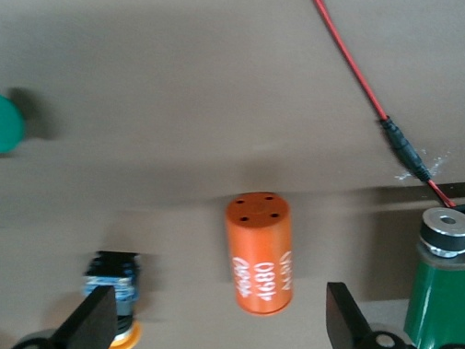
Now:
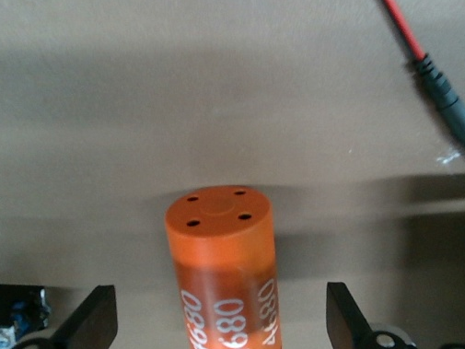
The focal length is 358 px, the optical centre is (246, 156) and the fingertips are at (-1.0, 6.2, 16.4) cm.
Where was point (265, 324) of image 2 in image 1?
[284, 277]
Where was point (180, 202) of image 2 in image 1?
[232, 203]
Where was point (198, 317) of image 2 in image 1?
[244, 272]
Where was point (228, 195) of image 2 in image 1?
[262, 200]
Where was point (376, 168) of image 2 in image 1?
[356, 182]
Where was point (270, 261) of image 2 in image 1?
[289, 242]
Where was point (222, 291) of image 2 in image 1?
[260, 258]
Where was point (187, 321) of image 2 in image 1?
[235, 275]
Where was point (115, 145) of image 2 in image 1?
[191, 167]
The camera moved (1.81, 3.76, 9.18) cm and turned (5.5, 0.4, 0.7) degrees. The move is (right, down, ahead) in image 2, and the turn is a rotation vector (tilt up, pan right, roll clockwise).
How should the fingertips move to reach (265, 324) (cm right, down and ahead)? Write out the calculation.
Match in image 1: (284, 277)
Lens distortion: small
With the camera's turn undone = (284, 277) rotated by (-5.5, -0.4, -0.7) degrees = (285, 316)
Disparity in x = 285 − 265 = 20 px
Pixels from centre = 285 − 246 = 39 px
Depth = (focal length × move right − pixels from centre × move ahead) / disparity = (358 × 1.81 − 39 × 9.18) / 20 = (647.98 − 358.02) / 20 = 289.96 / 20 = 14.5 cm
Right of the camera = (x − centre x) × depth / focal length = (265 − 246) × 14.5 / 358 = 0.8 cm
Down from the camera = (y − centre y) × depth / focal length = (324 − 156) × 14.5 / 358 = 6.8 cm
Offset = (right, down, depth) − fingertips = (0.8, 6.8, 14.5) − (-1.0, 6.2, 16.4) = (1.8, 0.6, -1.9) cm
Between the fingers? yes
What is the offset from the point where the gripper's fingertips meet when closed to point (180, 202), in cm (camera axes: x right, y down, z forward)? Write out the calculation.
Match in image 1: (232, 203)
Lens distortion: small
With the camera's turn undone = (232, 203) rotated by (-5.5, -0.4, -0.7) degrees = (230, 239)
Disparity in x = 230 − 180 = 50 px
Pixels from centre = 230 − 246 = -16 px
Depth = (focal length × move right − pixels from centre × move ahead) / disparity = (358 × 1.81 − (-16) × 9.18) / 50 = (647.98 − (-146.88)) / 50 = 794.86 / 50 = 15.9 cm
Right of the camera = (x − centre x) × depth / focal length = (180 − 246) × 15.9 / 358 = -2.9 cm
Down from the camera = (y − centre y) × depth / focal length = (202 − 156) × 15.9 / 358 = 2.0 cm
Offset = (right, down, depth) − fingertips = (-2.9, 2.0, 15.9) − (-1.0, 6.2, 16.4) = (-1.9, -4.2, -0.5) cm
Between the fingers? no
